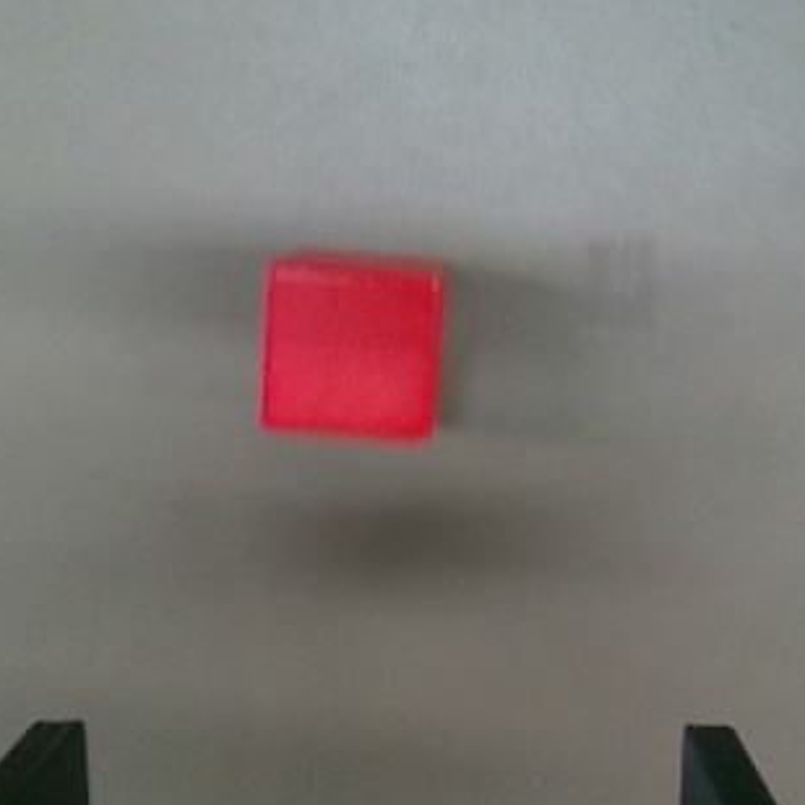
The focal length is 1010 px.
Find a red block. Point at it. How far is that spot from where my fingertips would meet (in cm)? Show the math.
Where the fingertips would meet: pixel (387, 747), depth: about 16.4 cm
Red block: pixel (358, 353), depth: about 29.0 cm
Ahead = object depth - fingertip depth = 29.0 - 16.4 = 12.6 cm
Right of the fingertips: about -1.6 cm
Down from the fingertips: about -6.6 cm
Total distance = sqrt(ahead^2 + right^2 + down^2) = sqrt(12.6^2 + (-1.6)^2 + (-6.6)^2) = 14.3 cm
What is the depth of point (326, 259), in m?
0.329
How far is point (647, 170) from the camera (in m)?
0.322
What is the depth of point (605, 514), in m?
0.346
